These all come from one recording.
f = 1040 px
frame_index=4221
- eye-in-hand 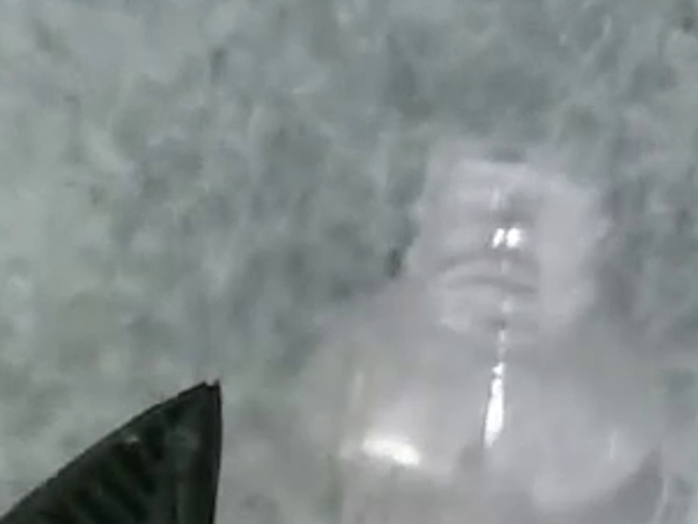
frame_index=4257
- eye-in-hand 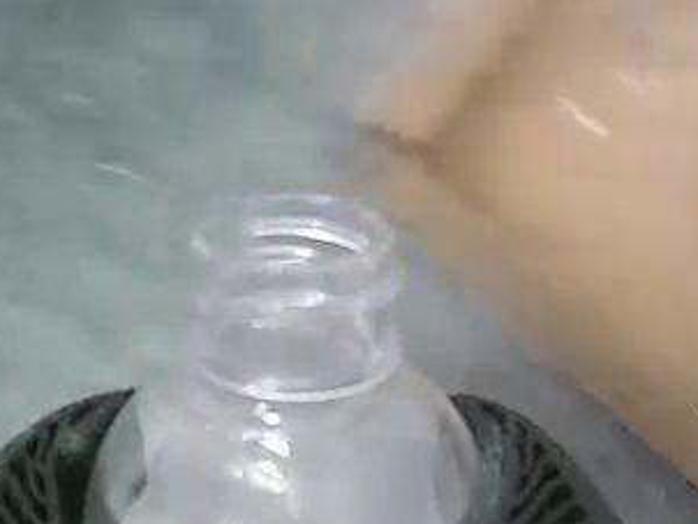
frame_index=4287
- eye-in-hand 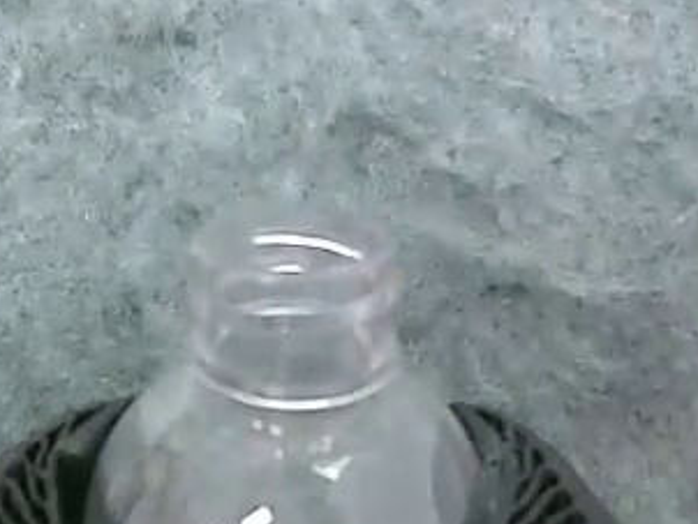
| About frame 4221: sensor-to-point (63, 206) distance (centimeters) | 12.4 |
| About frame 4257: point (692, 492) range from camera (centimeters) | 25.1 |
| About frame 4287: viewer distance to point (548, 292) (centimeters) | 21.8 |
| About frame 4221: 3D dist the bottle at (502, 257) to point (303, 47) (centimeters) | 3.6 |
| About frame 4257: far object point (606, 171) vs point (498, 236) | point (606, 171) |
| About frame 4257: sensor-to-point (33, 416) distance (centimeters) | 21.6 |
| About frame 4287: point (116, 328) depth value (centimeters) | 19.2 |
